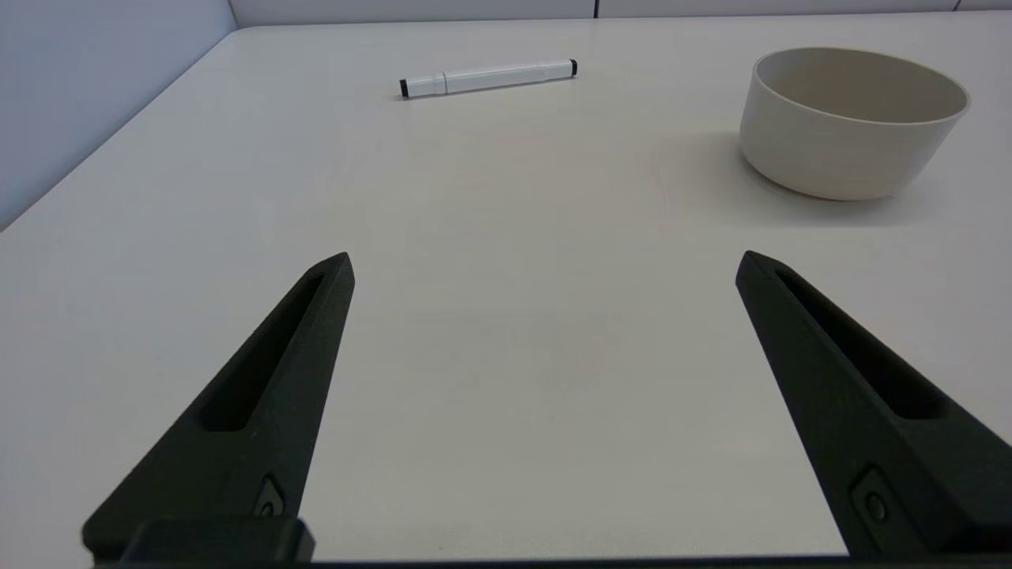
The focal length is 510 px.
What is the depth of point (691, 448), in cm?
18.9
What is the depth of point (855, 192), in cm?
29.1
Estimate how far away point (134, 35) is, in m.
0.417
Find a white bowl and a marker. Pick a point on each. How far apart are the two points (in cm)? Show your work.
White bowl: at (820, 121), depth ≈ 26.9 cm
Marker: at (455, 81), depth ≈ 42.4 cm
Gap in the image plane ≈ 22.8 cm
Depth gap = 42.4 - 26.9 = 15.5 cm
Total distance = sqrt(gap in the image plane^2 + depth gap^2) = sqrt(22.8^2 + 15.5^2) = 27.6 cm
